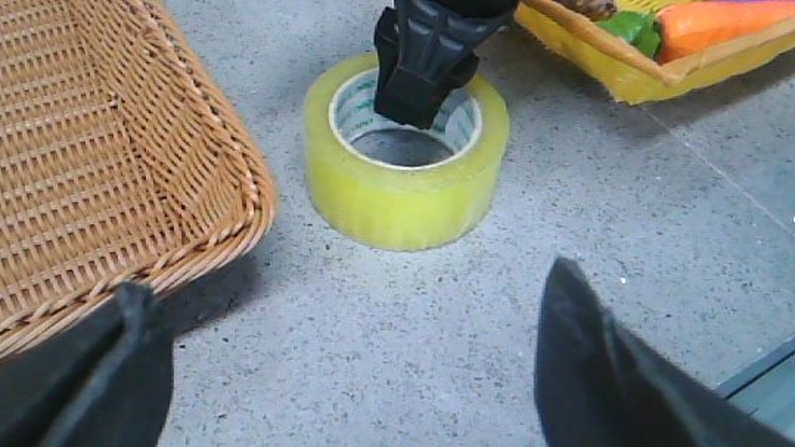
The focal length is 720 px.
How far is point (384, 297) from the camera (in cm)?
36.6
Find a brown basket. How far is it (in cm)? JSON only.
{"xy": [77, 161], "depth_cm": 39.6}
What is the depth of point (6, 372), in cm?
8.1
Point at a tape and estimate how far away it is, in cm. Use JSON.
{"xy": [385, 204], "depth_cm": 35.9}
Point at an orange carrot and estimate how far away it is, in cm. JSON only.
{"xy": [696, 24], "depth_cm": 44.9}
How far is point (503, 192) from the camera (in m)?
0.417
